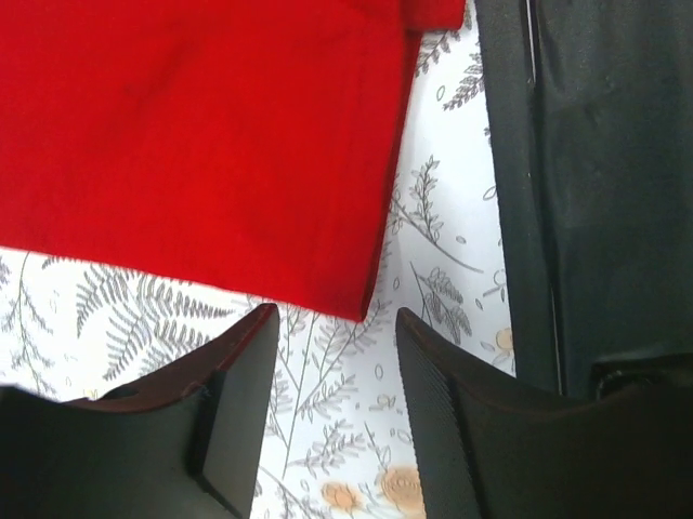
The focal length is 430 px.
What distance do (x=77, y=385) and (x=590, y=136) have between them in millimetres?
294

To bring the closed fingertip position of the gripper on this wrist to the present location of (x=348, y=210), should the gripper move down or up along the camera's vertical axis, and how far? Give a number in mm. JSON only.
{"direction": "up", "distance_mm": 39}

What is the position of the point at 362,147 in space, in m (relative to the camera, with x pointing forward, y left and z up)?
(0.163, -0.009, 0.044)

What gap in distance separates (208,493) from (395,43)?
0.476 ft

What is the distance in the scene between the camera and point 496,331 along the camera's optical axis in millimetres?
186

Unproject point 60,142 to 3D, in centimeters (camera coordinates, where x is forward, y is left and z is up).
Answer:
(19.5, 12.9, 5.6)

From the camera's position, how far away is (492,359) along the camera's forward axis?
0.625 ft

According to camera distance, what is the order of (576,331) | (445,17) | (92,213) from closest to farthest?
(445,17) < (576,331) < (92,213)

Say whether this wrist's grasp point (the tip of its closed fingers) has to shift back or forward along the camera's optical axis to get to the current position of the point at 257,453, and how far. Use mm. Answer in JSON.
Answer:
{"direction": "back", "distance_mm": 32}

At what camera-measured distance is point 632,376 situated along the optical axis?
0.173 m

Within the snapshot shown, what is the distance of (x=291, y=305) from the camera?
0.665 ft

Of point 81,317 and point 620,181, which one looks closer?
point 620,181

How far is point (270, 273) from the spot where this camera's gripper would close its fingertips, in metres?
0.052

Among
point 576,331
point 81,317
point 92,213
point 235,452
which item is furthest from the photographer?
point 81,317

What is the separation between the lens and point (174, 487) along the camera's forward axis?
6.3cm

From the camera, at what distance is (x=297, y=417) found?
0.225 m

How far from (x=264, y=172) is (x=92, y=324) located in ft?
0.461

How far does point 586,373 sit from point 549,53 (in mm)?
134

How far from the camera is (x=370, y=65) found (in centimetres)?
15.3

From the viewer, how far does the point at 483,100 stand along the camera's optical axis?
0.156m

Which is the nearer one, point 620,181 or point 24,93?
point 620,181

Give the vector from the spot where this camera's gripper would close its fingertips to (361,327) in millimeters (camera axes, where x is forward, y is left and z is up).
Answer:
(50, -12, -12)

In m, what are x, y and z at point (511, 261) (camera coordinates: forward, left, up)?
(0.175, -0.072, 0.001)

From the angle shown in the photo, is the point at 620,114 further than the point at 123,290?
No

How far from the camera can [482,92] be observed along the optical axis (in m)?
0.155

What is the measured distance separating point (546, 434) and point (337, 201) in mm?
136
